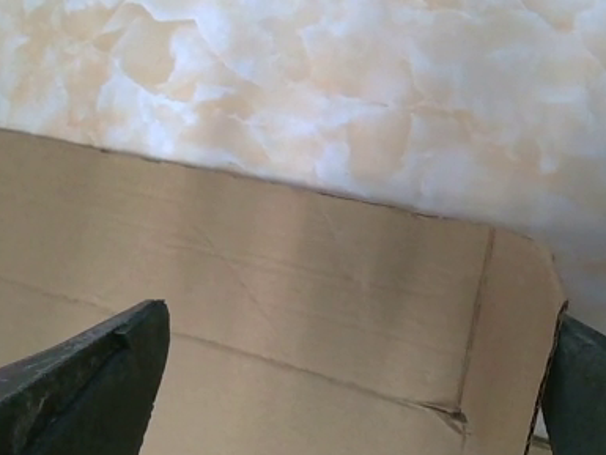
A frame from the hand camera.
**Question:** Kindly provide the distance between point (63,211) and point (444,92).
a) 8.3 cm
b) 28.3 cm
c) 15.3 cm
d) 4.5 cm
**Answer:** c

**Question:** Work out how far point (380,284) is from the camera's viewpoint.
a) 39.7 cm
b) 80.2 cm
c) 19.6 cm
d) 9.7 cm
**Answer:** c

**Question:** From the camera, how far is point (232,405)?
a) 21.7 cm
b) 30.6 cm
c) 43.2 cm
d) 61.1 cm
**Answer:** a

**Question:** Compared with point (469,200), is point (144,381) farther from the camera?
a) Yes
b) No
**Answer:** b

**Question:** How far is point (444,92) from me, looking through this camera?
a) 9.9 cm
b) 19.0 cm
c) 36.3 cm
d) 69.6 cm
**Answer:** b

**Question:** Is the separation between point (63,211) and the camera under 50 cm?
a) Yes
b) No
**Answer:** a

**Question:** Work out how far point (117,2) is from the camera's viewpoint.
a) 24.0 cm
b) 5.6 cm
c) 11.6 cm
d) 2.7 cm
**Answer:** a

